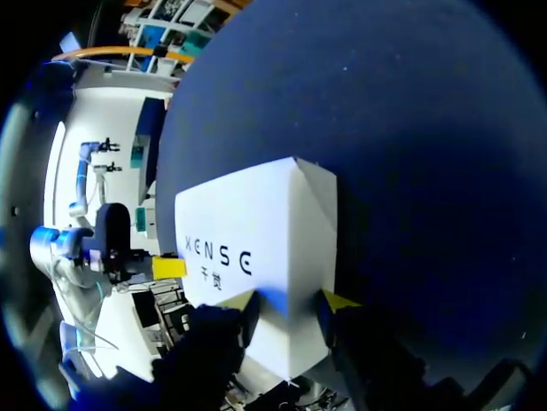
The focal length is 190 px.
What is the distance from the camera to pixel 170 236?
43.2 cm

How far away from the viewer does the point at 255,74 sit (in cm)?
18.4

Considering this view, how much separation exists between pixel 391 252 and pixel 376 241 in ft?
0.038

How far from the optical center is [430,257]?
0.070 m

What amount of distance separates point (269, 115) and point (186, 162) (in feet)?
0.782

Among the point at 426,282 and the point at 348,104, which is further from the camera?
the point at 348,104

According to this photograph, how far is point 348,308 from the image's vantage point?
75 millimetres

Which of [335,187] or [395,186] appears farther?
[335,187]

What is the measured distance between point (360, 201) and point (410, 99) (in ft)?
0.245

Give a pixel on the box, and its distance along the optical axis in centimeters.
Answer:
[255, 233], 10.8 centimeters

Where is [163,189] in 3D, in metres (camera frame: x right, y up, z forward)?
(-0.343, 0.056, 0.506)

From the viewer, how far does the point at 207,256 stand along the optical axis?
0.523 ft

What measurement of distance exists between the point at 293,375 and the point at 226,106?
0.302 metres

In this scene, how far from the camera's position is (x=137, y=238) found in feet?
7.556

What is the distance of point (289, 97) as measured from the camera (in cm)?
14.5

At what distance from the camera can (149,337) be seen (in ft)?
6.498

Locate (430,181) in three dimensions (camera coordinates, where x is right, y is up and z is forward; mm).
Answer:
(83, 15, 72)
